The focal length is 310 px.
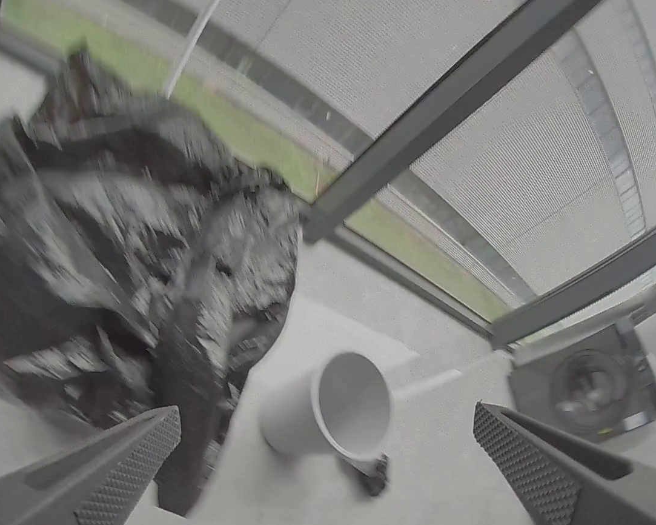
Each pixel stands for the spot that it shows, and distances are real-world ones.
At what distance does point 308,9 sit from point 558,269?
5.557 ft

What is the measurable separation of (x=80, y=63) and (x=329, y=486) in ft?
3.02

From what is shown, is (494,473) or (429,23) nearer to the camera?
(429,23)

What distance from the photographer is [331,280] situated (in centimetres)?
112.8

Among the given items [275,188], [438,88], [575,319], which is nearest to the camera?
[275,188]

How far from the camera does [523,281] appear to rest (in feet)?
5.11

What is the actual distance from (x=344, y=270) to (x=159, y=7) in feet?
3.57

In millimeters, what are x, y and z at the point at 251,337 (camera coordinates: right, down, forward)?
(-64, 64, 257)

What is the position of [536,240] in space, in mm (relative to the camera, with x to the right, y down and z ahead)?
(995, -100, 1328)

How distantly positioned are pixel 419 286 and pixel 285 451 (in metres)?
1.03

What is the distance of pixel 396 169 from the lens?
35.96 inches

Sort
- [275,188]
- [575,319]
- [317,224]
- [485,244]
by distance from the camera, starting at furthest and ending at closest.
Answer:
[575,319], [485,244], [317,224], [275,188]

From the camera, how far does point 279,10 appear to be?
2.287ft

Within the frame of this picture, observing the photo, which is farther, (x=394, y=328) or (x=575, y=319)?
(x=575, y=319)

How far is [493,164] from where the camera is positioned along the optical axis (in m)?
1.04

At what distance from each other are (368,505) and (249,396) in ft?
1.50

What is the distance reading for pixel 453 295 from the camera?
5.316 ft

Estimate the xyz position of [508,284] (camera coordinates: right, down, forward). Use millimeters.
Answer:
(982, 125, 1570)

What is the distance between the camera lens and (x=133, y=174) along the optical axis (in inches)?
9.22

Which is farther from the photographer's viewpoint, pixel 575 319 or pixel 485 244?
pixel 575 319

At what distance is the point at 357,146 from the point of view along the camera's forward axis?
3.376 ft

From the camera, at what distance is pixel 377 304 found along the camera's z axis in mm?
1243

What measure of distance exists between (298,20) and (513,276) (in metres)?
1.52
